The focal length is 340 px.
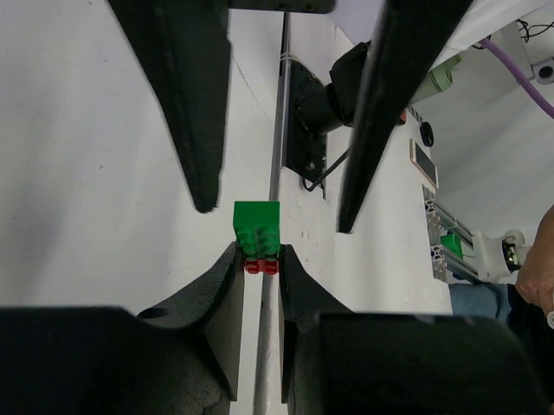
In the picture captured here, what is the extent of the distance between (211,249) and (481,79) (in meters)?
0.936

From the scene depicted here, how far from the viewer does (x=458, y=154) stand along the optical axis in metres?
1.198

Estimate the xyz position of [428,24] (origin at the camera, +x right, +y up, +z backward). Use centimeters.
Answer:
(3.2, 3.9, -7.0)

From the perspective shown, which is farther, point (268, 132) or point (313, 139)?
point (313, 139)

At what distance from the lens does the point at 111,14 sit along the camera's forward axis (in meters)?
0.327

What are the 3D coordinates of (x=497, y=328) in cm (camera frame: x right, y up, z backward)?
(2.3, -1.2, -3.5)

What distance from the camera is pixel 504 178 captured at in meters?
1.255

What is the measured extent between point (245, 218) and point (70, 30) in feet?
0.971

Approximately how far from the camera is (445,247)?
2.615 feet

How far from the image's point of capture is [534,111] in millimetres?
978

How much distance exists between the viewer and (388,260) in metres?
0.628

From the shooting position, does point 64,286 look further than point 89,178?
No

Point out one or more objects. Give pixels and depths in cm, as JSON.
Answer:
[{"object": "red lego", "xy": [260, 266], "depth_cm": 11.2}, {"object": "green lego", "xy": [257, 225], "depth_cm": 11.0}]

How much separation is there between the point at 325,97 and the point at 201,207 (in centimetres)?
39.2

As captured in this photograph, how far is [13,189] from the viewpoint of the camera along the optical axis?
23.5 centimetres

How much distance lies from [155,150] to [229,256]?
24.3cm

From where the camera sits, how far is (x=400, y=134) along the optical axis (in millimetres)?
828

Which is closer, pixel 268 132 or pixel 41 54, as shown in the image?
pixel 41 54
